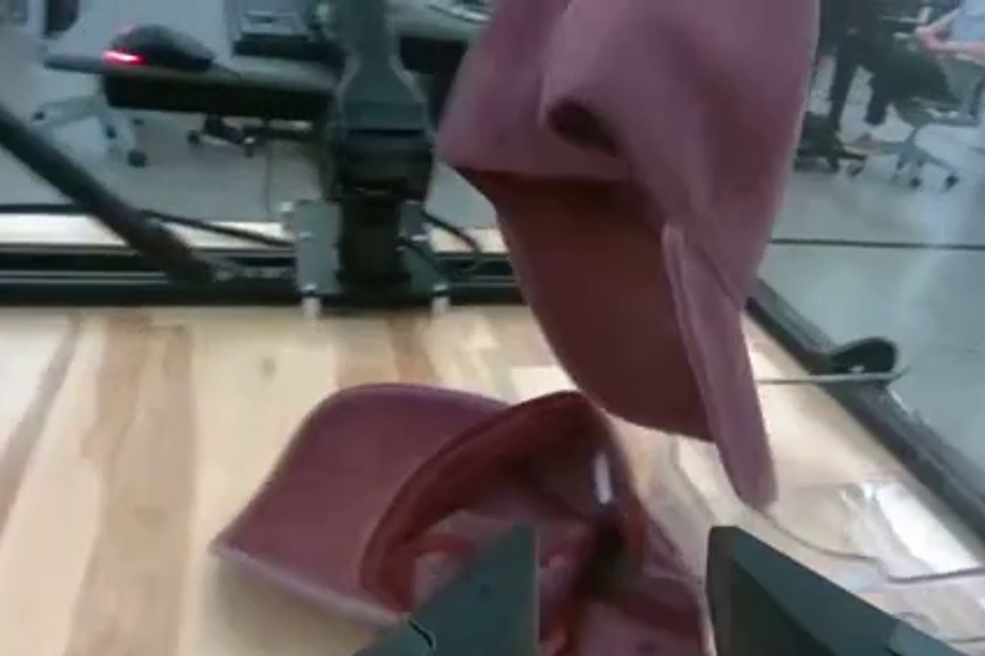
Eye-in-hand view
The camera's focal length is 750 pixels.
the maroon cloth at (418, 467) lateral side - left
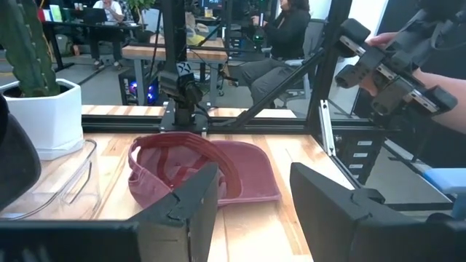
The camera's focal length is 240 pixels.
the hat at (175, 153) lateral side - left
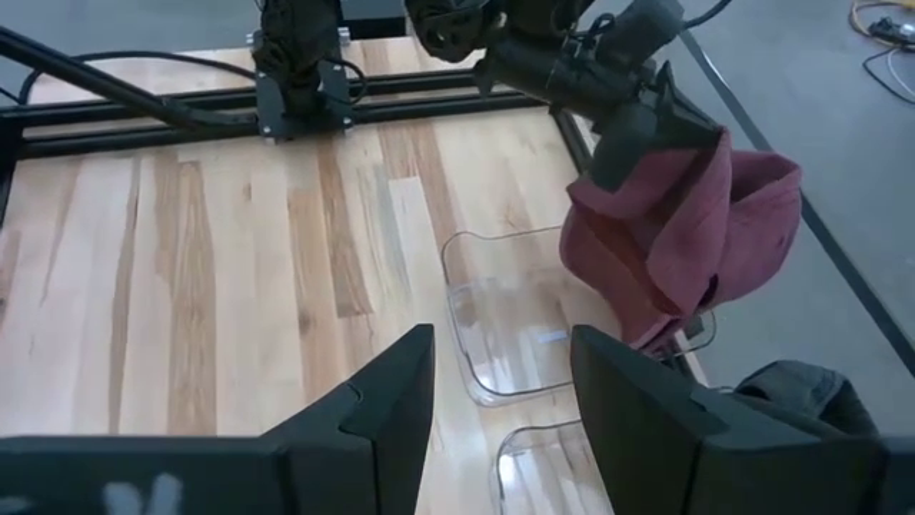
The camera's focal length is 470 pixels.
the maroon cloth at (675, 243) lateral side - right
